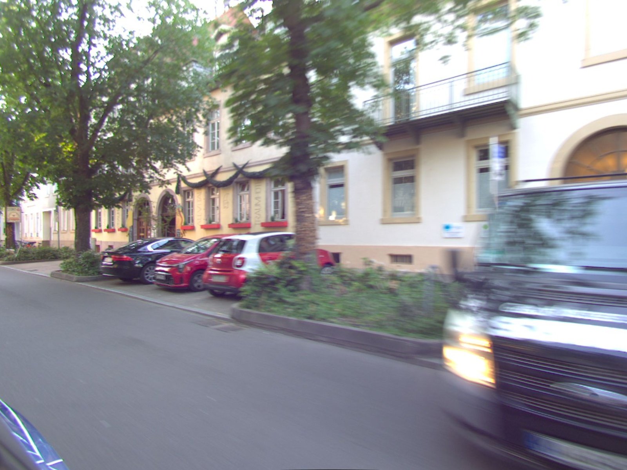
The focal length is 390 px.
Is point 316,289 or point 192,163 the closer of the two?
point 316,289

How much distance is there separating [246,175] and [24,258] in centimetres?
1445

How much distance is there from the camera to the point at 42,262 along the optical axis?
2249 cm

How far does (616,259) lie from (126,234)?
1112 inches

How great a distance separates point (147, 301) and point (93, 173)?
664 centimetres

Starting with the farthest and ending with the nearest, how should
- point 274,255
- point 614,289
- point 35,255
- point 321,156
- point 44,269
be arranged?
point 35,255, point 44,269, point 274,255, point 321,156, point 614,289

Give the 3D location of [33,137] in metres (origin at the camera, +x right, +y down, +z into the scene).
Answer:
(-8.73, -2.96, 12.65)

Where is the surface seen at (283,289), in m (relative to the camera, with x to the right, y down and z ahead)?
(-0.55, 0.98, 7.30)

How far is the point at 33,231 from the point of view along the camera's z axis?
4250 centimetres

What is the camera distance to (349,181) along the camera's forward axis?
13881 mm

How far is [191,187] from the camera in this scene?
67.8 ft

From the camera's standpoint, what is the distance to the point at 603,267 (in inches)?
94.7

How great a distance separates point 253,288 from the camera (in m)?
8.70

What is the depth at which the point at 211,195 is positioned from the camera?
20315 millimetres

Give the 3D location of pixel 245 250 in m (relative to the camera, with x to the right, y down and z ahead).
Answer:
(-1.55, 0.34, 8.98)

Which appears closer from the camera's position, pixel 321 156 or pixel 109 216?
pixel 321 156

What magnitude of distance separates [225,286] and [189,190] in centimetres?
1391

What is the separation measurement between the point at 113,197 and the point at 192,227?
564 cm

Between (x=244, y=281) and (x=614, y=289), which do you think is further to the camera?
(x=244, y=281)

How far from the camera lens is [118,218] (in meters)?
27.7

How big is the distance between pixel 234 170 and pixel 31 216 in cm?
3691

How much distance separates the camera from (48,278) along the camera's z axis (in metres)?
15.3

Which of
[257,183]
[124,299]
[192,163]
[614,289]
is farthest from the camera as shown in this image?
[192,163]
